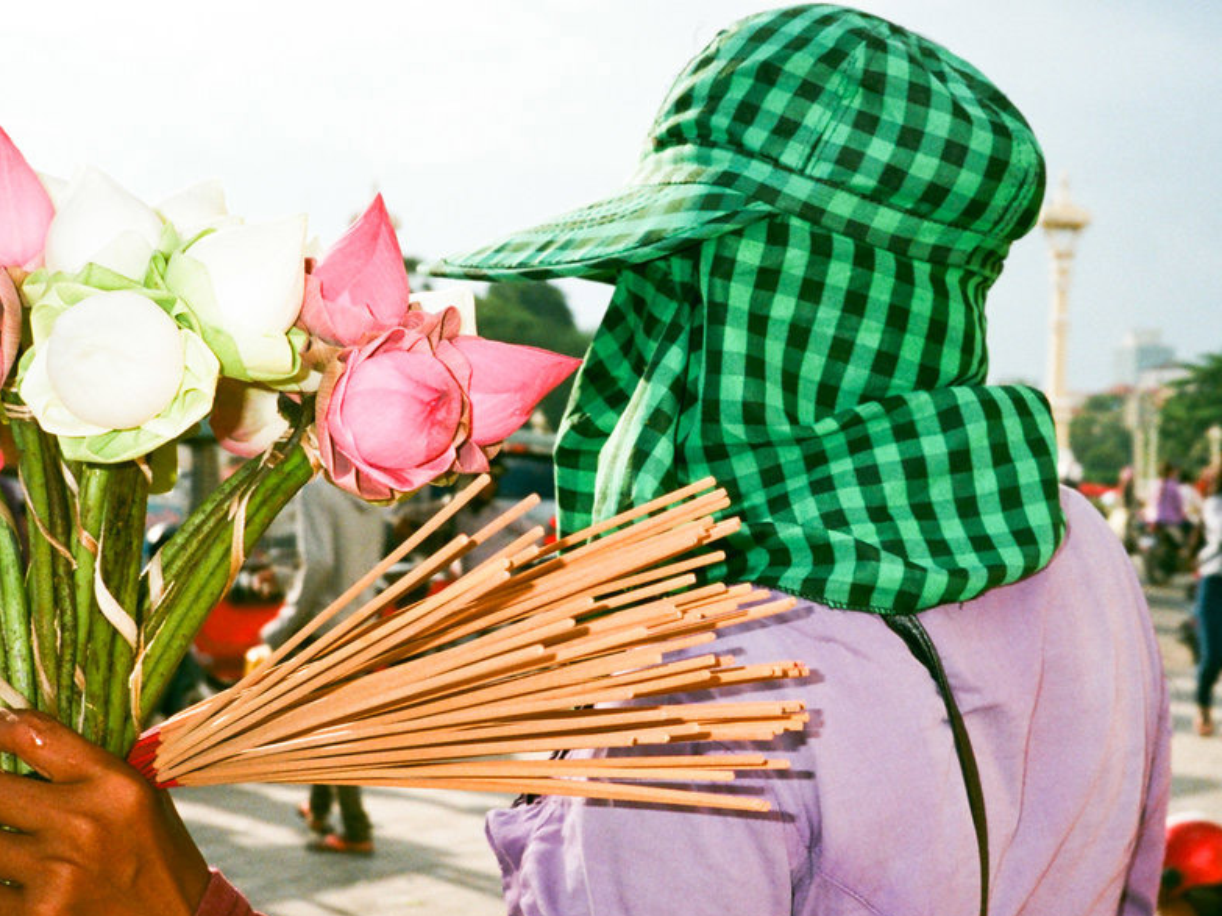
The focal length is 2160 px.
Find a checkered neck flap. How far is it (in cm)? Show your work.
Pixel: (818, 418)
Edge pixels: (598, 339), (1062, 517)
Size in pixels = √((1062 - 598)² + (517 - 339)²) = 497 px
True size ≈ 22.3 cm
Depth = focal length · true size / size in pixels = 2160 · 22.3 / 497 = 96.9 cm
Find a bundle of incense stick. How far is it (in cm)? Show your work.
Pixel: (507, 673)
Edge pixels: (133, 748), (788, 603)
Size in pixels = √((788 - 133)² + (748 - 603)²) = 671 px
True size ≈ 26.2 cm
Depth = focal length · true size / size in pixels = 2160 · 26.2 / 671 = 84.3 cm
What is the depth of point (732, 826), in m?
0.902
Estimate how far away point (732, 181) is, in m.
0.968
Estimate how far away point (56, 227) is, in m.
0.810
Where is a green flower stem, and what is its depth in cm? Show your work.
Pixel: (47, 560)
Edge pixels: (35, 426), (63, 720)
Size in pixels = √((63 - 35)² + (720 - 426)²) = 295 px
True size ≈ 11.3 cm
Depth = focal length · true size / size in pixels = 2160 · 11.3 / 295 = 82.7 cm
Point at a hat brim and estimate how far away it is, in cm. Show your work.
Pixel: (609, 234)
Edge pixels: (425, 272), (765, 206)
Size in pixels = √((765 - 425)² + (272 - 206)²) = 346 px
True size ≈ 15.6 cm
Depth = focal length · true size / size in pixels = 2160 · 15.6 / 346 = 97.4 cm
